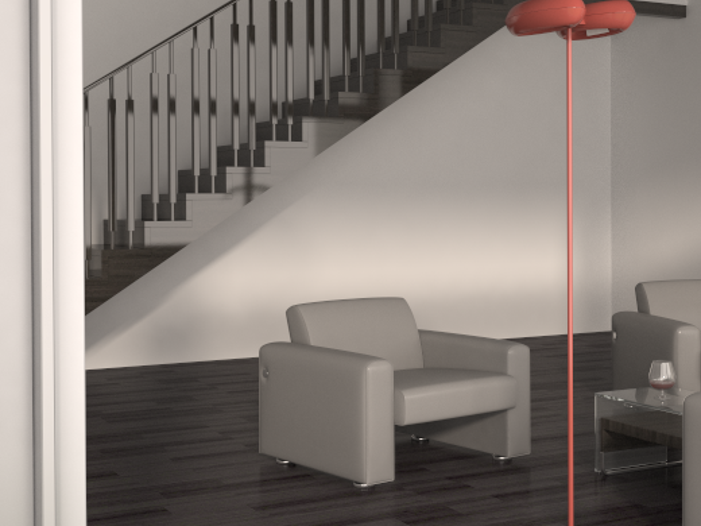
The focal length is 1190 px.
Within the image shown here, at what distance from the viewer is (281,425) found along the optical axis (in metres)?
5.37

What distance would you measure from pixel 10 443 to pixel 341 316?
12.7 feet

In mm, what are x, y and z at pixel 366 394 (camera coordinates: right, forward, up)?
(65, 4877, -532)

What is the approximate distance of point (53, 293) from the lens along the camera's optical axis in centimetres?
170

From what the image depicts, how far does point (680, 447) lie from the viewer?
4.67 m

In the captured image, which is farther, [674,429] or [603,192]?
[603,192]

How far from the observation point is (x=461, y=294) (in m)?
9.96

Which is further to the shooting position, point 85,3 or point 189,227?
point 85,3

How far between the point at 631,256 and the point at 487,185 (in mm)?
1492

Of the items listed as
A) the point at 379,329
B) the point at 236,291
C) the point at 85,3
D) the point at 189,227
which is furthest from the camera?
the point at 236,291

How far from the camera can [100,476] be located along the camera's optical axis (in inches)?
208

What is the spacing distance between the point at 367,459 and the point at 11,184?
3344mm

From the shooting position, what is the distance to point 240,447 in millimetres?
5855

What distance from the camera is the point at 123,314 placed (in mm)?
8709

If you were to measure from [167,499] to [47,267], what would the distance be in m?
3.31

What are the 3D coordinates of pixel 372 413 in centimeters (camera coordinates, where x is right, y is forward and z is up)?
(9, 489, -61)

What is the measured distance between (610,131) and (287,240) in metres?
3.27

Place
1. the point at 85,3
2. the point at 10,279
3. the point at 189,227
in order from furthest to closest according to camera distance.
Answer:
the point at 85,3
the point at 189,227
the point at 10,279

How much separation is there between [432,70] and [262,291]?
2122mm

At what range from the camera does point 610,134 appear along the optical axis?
10.6m

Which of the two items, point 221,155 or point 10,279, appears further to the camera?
point 221,155

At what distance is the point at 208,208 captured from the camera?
7906 mm

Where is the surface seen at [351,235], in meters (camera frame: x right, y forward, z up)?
(0.01, 9.48, 0.22)
